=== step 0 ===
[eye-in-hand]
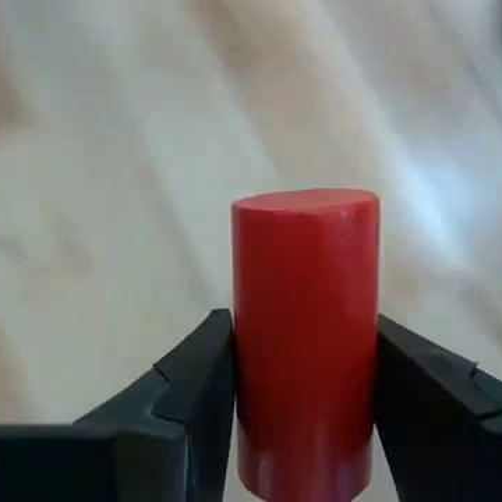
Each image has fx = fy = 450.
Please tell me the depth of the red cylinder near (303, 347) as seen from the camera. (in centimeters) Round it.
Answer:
8 cm.
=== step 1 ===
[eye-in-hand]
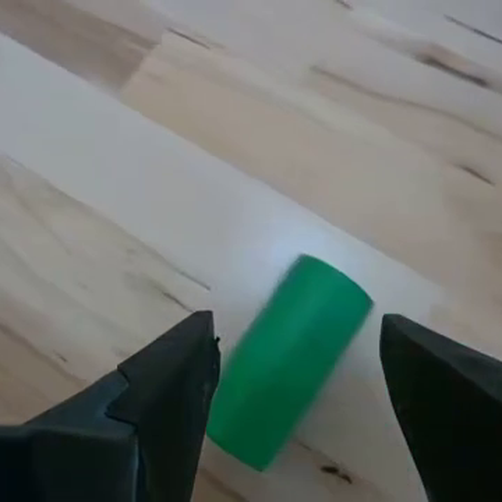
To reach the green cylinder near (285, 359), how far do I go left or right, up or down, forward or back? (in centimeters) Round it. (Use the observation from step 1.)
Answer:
About 0 cm left, 2 cm down and 2 cm forward.
